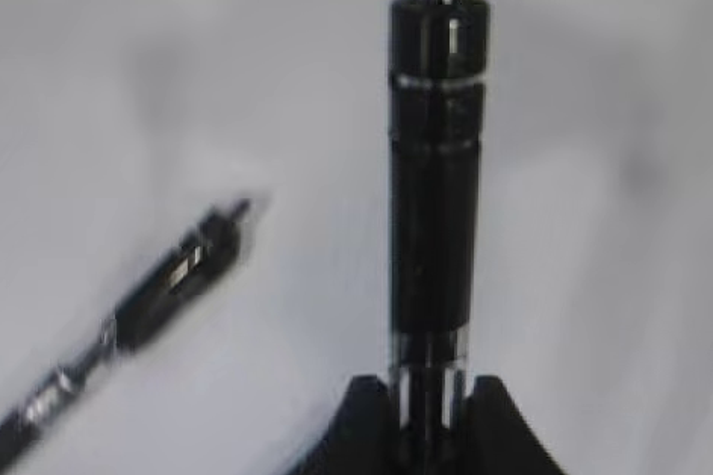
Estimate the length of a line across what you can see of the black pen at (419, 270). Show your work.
Physical size ≈ 1.1 cm
Opposite edges: (389, 270), (473, 270)
Size in pixels = 473 - 389 = 84 px
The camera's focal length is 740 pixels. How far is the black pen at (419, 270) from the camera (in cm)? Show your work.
Distance from the camera = focal length * physical size / size in pixels = 740 * 1.1 / 84 = 9.7 cm
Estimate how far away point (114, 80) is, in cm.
22.2
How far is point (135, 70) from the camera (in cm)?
22.2
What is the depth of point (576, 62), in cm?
21.8
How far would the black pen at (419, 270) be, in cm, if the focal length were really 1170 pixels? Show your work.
Distance from the camera = focal length * physical size / size in pixels = 1170 * 1.1 / 84 = 15.3 cm
